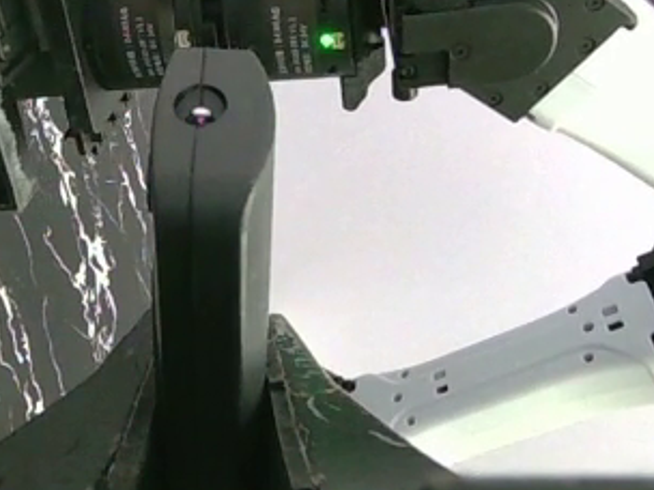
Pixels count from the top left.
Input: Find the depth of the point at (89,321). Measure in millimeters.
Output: 522 mm.
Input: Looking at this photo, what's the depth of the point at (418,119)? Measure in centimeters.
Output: 82.8 cm.
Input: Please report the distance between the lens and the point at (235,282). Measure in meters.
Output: 0.087 m.
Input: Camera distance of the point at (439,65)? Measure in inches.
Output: 12.2 in.
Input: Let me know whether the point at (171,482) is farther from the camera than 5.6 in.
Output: No.
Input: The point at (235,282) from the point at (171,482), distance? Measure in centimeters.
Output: 2.9 cm.
